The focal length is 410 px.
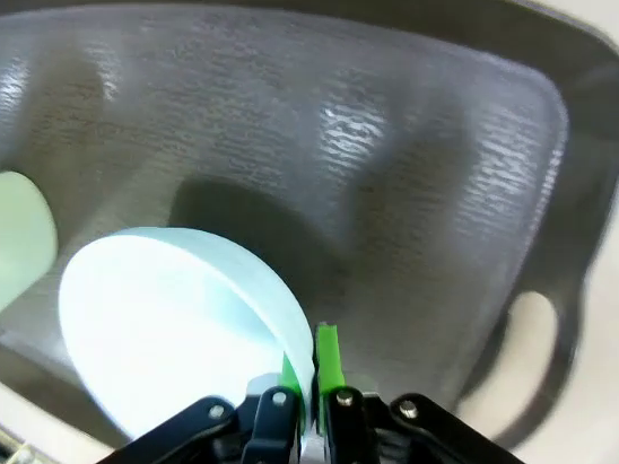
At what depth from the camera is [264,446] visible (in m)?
0.085

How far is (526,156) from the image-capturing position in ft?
0.461

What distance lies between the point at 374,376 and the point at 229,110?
14.0 centimetres

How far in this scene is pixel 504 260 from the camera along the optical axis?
15.7cm

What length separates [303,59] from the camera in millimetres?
146

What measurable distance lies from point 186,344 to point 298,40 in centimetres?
13.0

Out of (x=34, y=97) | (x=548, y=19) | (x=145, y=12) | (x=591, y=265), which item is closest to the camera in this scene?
(x=548, y=19)

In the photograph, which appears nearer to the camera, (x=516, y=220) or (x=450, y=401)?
(x=516, y=220)

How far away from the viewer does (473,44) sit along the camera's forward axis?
12.8 cm

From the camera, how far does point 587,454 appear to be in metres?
0.192

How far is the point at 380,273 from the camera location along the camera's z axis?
17.1 cm

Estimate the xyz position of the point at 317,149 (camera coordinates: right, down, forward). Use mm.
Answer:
(3, -32, 157)

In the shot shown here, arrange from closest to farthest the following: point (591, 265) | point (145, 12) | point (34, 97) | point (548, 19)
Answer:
point (548, 19)
point (591, 265)
point (145, 12)
point (34, 97)

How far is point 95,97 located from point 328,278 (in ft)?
0.448

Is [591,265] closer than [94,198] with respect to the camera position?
Yes

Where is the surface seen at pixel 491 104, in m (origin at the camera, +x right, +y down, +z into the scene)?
(0.067, -0.047, 0.137)

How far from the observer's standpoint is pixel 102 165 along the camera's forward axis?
0.180m

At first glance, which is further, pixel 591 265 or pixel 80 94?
pixel 80 94

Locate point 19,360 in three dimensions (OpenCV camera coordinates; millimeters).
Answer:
(-231, 102, 260)

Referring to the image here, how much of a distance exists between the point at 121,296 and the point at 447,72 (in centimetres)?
15.0

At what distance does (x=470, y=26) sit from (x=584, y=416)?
0.212m

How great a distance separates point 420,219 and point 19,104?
0.700 ft

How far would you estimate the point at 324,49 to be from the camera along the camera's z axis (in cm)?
14.3
